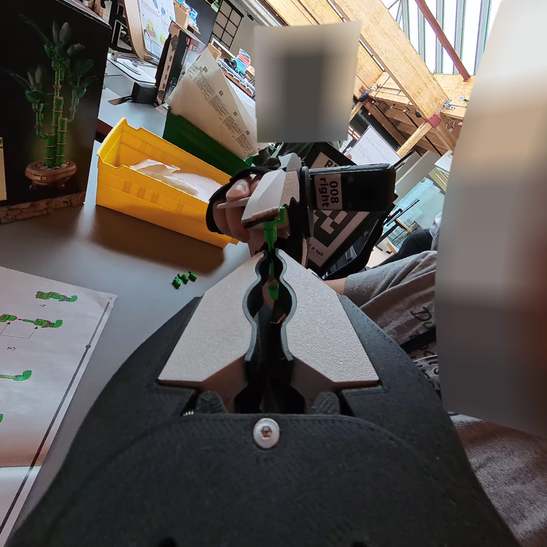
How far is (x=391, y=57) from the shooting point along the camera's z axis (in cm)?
465.4

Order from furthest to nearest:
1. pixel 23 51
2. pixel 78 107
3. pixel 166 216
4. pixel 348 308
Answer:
pixel 166 216 → pixel 78 107 → pixel 23 51 → pixel 348 308

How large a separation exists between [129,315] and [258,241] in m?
0.23

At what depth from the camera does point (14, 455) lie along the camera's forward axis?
0.19 m

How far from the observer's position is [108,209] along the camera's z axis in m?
0.44

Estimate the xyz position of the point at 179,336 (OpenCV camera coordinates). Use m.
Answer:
(-0.032, 0.022, 0.078)

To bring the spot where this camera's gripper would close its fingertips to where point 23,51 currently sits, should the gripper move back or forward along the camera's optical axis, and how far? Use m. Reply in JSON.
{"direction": "forward", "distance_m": 0.076}

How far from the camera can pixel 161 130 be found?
2.563 feet

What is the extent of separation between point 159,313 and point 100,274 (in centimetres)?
10.2

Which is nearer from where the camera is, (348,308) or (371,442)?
(371,442)

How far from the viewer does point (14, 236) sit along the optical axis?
0.31 m

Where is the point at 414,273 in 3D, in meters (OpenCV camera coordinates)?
(0.237, -0.001, 0.385)

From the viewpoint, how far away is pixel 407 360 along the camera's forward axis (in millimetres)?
70

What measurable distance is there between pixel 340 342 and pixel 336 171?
0.21 metres

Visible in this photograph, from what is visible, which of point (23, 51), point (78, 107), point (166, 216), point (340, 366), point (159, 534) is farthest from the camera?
point (166, 216)

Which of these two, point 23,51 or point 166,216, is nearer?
point 23,51

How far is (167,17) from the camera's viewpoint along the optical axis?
3.328ft

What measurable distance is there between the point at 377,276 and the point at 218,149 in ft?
2.06

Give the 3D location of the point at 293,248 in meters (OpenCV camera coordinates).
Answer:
(0.019, -0.024, 0.216)

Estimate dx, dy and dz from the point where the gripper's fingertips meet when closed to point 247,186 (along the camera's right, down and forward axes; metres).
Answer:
(-0.020, -0.054, 0.029)

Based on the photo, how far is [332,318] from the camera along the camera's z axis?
8.5 centimetres

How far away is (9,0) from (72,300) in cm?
29.3

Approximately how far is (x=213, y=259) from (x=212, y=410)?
48.5 centimetres

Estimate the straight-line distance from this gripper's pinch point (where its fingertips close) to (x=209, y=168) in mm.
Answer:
554

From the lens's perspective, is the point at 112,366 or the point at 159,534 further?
the point at 112,366

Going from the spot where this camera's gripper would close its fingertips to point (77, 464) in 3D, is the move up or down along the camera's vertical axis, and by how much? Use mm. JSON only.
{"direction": "down", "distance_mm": 55}

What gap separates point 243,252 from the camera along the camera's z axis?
0.62m
